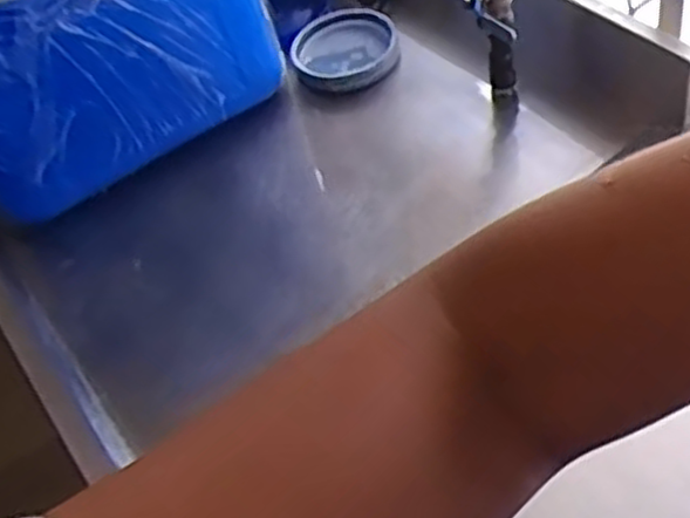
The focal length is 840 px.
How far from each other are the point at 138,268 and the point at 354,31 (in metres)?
0.385

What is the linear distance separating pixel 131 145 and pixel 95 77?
85 mm

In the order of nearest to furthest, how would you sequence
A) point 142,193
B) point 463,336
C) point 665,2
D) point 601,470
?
point 463,336
point 601,470
point 665,2
point 142,193

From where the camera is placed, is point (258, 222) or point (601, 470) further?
point (258, 222)

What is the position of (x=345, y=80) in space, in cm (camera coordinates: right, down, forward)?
(0.1, -20.0, 92.6)

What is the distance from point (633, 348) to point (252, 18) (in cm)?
68.4

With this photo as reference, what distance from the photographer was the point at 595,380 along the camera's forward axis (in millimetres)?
245

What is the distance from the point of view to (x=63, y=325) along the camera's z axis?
79.2 centimetres

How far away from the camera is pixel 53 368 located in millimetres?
760

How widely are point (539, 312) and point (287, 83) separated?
2.417 ft

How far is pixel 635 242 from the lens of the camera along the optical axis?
0.769 ft

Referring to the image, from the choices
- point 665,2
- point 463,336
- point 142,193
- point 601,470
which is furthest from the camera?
point 142,193

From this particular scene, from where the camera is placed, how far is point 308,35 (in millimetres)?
970

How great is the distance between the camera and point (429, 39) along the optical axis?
42.54 inches

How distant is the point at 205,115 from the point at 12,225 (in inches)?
8.44

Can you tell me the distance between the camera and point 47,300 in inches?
31.81

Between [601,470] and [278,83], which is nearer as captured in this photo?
[601,470]

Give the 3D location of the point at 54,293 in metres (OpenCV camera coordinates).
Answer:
(-0.258, 0.028, 0.810)

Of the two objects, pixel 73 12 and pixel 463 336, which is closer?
pixel 463 336

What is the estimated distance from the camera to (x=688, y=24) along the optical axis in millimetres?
732

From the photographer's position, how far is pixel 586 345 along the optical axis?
0.243 metres

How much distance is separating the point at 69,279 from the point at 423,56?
42.7 cm

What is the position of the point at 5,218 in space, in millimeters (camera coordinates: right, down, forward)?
(-329, -43, 879)
